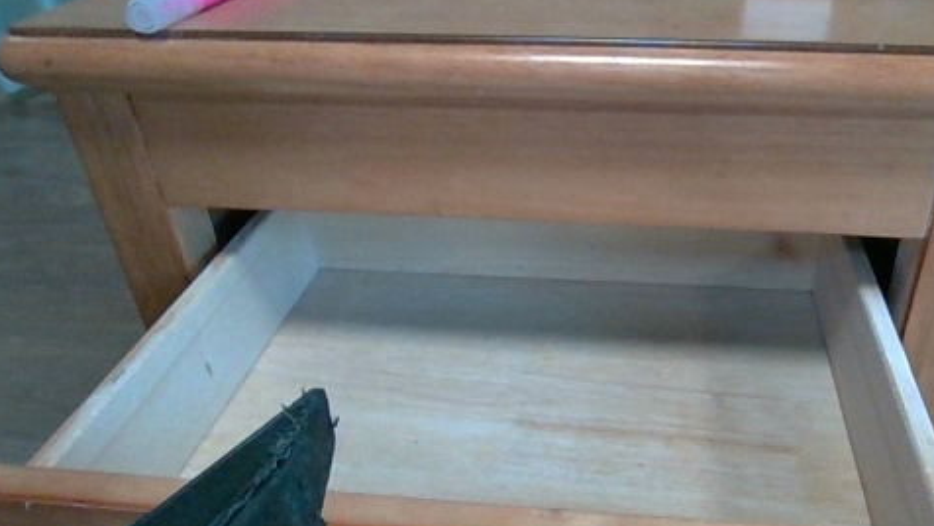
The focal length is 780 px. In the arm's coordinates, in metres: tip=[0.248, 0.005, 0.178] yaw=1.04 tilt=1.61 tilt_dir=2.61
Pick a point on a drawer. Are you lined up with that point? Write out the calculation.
Drawer: at (163, 362)
Where the gripper would land, going straight down: below the picture
Gap right in the picture ≈ -0.206 m
Gap up in the picture ≈ 0.214 m
Picture right, in the arm's axes = (cos(yaw), sin(yaw)) = (cos(1.04), sin(1.04)) = (0.506, 0.862)
Picture up, in the arm's axes = (-sin(yaw), cos(yaw)) = (-0.862, 0.506)
Move = gap right × picture right + gap up × picture up = -0.206 × (0.506, 0.862) + 0.214 × (-0.862, 0.506) = (-0.289, -0.069) m
Target = tip + move = (0.248, 0.005) + (-0.289, -0.069) = (-0.041, -0.064) m
Length of the move = √((-0.289)² + (-0.069)²) = 0.297 m
Lined up (within 0.02 m)? 0.297 ≥ 0.02, so no
